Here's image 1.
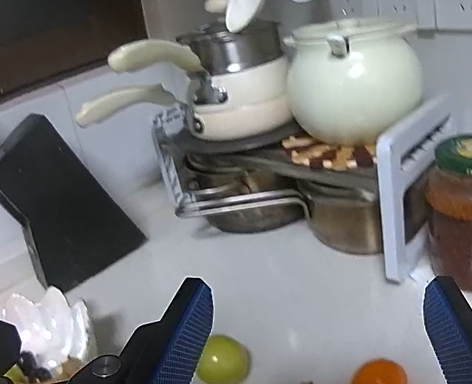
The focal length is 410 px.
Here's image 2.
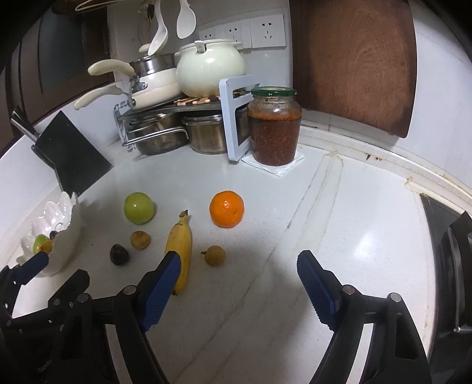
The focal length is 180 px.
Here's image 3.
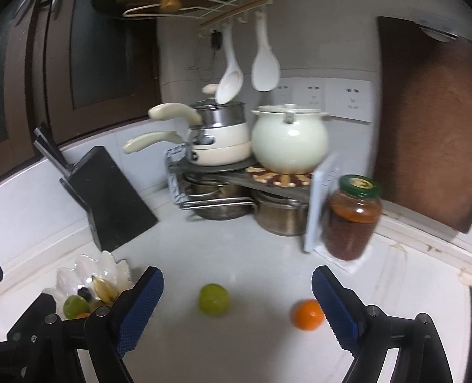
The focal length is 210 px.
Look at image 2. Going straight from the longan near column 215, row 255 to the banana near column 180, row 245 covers 41 mm.
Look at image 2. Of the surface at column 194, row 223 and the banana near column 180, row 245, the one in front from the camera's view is the banana near column 180, row 245.
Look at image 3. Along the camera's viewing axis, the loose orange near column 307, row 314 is 217 mm out.
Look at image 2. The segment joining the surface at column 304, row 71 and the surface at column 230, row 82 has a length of 170 mm.
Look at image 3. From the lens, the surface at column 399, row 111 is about 273 mm away.
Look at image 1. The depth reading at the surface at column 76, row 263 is 539 mm.
